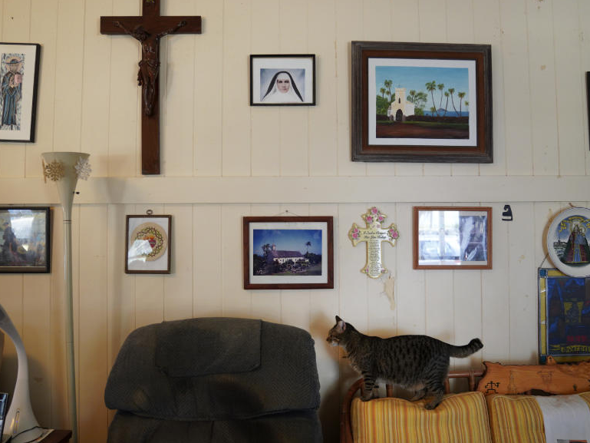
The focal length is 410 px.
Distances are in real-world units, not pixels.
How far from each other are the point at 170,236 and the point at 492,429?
66.9 inches

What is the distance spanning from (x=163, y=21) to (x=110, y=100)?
47 cm

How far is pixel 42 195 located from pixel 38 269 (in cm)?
36

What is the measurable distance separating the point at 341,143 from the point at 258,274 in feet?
2.52

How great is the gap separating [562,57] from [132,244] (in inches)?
93.8

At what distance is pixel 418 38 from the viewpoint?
2055 mm

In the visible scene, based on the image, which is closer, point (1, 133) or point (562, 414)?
point (562, 414)

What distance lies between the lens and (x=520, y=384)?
1.87m

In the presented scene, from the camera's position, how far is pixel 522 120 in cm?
207

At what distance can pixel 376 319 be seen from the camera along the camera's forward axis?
2015 mm

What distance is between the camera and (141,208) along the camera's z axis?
2.04 meters

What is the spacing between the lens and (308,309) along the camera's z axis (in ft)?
6.63

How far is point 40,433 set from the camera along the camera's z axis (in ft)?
5.46

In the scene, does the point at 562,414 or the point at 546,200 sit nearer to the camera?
the point at 562,414

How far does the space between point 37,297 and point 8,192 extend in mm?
534

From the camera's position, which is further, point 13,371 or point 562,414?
point 13,371

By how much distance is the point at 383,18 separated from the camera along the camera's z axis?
2.05m

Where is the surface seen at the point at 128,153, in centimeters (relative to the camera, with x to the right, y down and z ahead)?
(-83, -34, 205)

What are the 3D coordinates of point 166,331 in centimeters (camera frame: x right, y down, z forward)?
(-53, 46, 172)

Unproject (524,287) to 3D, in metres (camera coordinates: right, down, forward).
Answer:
(1.16, 0.33, 2.04)

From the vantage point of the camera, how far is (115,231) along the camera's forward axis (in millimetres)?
2039
